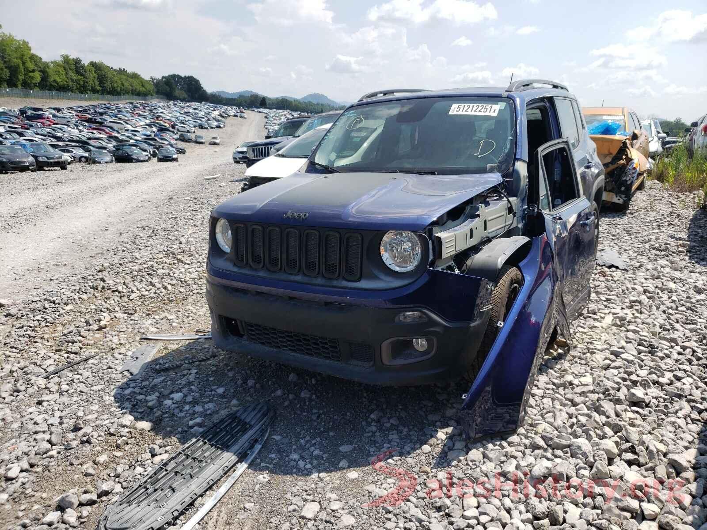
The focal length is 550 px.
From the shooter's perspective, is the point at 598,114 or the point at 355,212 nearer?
the point at 355,212

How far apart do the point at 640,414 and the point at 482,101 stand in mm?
2682

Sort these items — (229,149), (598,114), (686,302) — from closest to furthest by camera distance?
(686,302)
(598,114)
(229,149)

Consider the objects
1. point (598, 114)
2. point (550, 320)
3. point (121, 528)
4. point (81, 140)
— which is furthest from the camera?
point (81, 140)

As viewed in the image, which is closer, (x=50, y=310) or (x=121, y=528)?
(x=121, y=528)

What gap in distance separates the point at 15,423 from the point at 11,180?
19465mm

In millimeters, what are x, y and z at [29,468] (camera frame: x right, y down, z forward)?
(-1885, 1187, 3199)

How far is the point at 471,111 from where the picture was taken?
455cm

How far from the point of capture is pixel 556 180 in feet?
16.7

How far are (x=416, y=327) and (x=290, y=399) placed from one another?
124 centimetres

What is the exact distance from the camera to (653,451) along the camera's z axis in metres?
3.06

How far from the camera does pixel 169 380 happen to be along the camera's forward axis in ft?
13.9

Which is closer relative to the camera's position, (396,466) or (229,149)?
(396,466)

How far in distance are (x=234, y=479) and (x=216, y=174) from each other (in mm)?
17453

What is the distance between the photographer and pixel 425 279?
10.4 feet

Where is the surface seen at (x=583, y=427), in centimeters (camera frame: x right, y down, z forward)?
(141, 100, 337)

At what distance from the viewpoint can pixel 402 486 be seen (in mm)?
2957

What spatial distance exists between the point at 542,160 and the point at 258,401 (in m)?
2.81

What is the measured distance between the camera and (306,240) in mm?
3441

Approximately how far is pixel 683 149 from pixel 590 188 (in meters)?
9.78

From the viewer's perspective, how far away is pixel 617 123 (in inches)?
459

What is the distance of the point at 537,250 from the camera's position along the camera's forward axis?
381 cm

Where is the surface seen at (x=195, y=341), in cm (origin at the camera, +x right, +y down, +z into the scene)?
(-142, 69, 496)
